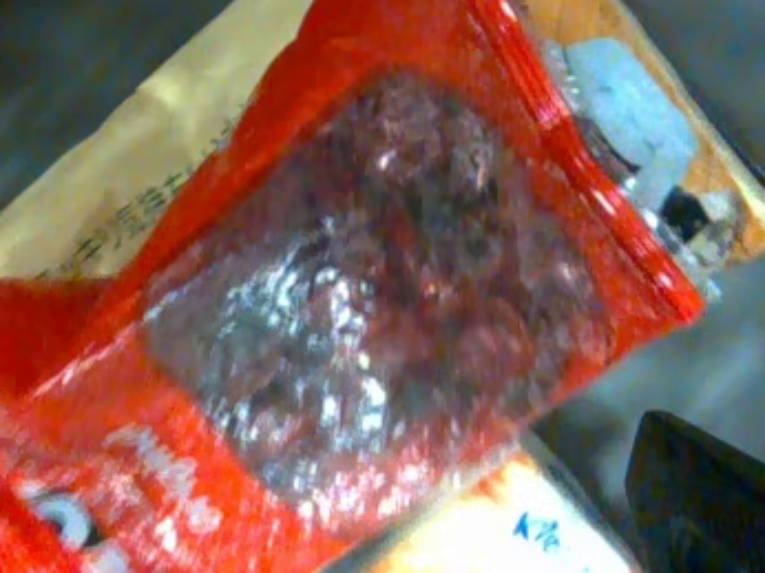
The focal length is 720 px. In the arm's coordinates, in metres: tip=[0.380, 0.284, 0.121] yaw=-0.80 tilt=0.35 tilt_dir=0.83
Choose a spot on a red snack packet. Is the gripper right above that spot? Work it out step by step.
Red snack packet: pixel (401, 271)
Where the gripper would land: (280, 372)
Gap right in the picture: about 0.021 m
Gap up in the picture: about 0.019 m
Picture right, in the arm's axes = (cos(yaw), sin(yaw)) = (cos(-0.80), sin(-0.80)) = (0.697, -0.717)
Picture up, in the arm's axes = (-sin(yaw), cos(yaw)) = (0.717, 0.697)
Move = gap right * picture right + gap up * picture up = 0.021 * (0.697, -0.717) + 0.019 * (0.717, 0.697) = (0.028, -0.002) m
New position = tip + move = (0.380, 0.284) + (0.028, -0.002) = (0.408, 0.282) m
Length of the move = sqrt(0.028^2 + (-0.002)^2) = 0.028 m
Lined up (within 0.02 m)? 0.028 >= 0.02, so no
